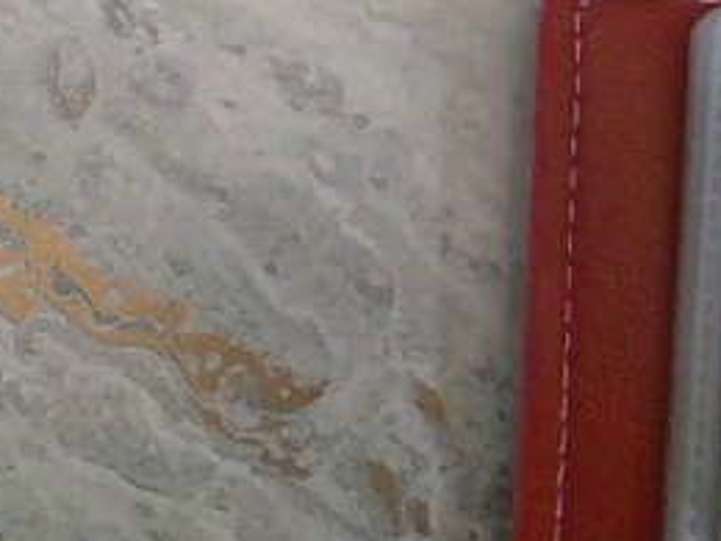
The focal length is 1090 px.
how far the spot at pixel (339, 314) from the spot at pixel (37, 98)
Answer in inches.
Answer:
1.5 inches
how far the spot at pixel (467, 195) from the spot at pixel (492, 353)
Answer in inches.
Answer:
0.6 inches
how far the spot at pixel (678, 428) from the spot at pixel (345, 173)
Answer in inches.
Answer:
1.6 inches
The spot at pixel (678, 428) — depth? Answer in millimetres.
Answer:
108 millimetres
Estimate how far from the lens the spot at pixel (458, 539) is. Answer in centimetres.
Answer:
10.9 centimetres
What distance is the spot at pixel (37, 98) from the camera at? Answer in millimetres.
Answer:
105 millimetres
